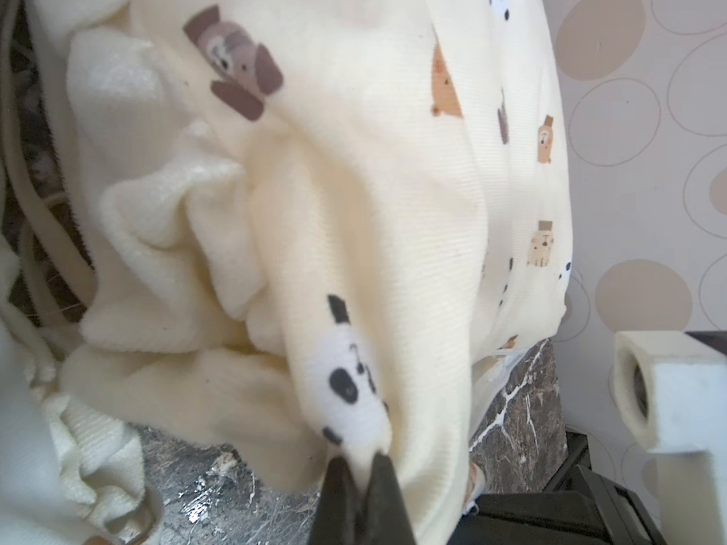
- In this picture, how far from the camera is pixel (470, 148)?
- approx. 12.4 centimetres
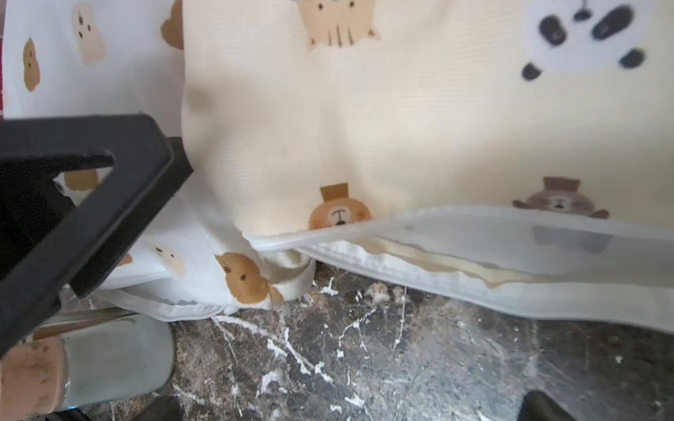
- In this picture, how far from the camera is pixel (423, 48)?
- approx. 11.5 centimetres
